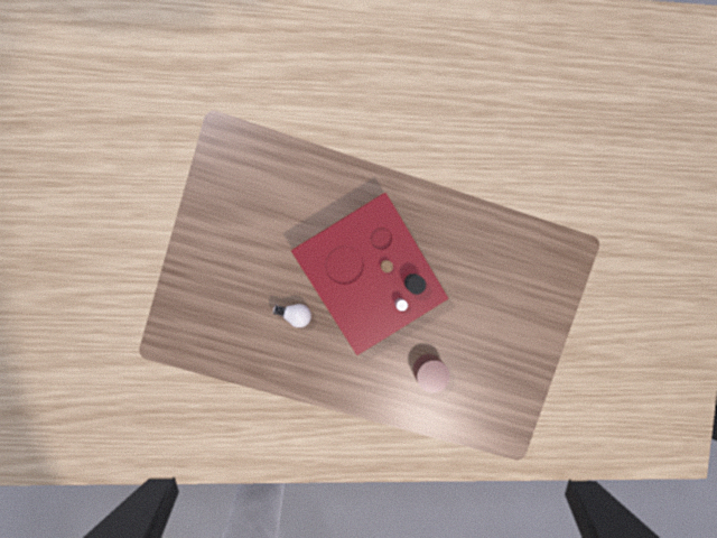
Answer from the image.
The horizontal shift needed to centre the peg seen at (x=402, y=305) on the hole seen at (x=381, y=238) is 6.6 cm.
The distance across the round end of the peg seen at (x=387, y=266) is 1.1 cm.
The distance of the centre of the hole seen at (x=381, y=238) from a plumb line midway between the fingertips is 6.7 cm.
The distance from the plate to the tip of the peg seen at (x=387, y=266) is 0.7 cm.
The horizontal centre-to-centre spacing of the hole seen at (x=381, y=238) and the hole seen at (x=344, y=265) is 4.4 cm.
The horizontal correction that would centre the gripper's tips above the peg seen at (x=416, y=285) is 7.8 cm.
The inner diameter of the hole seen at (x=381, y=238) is 2.1 cm.
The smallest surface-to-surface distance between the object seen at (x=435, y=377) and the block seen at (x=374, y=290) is 4.5 cm.
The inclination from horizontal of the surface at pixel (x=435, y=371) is 0°.
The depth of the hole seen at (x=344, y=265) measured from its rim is 0.4 cm.
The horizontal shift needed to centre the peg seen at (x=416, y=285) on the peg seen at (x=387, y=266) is 3.1 cm.
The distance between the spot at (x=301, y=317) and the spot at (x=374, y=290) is 7.6 cm.
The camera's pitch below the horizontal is 82°.
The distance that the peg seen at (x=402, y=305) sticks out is 1.3 cm.
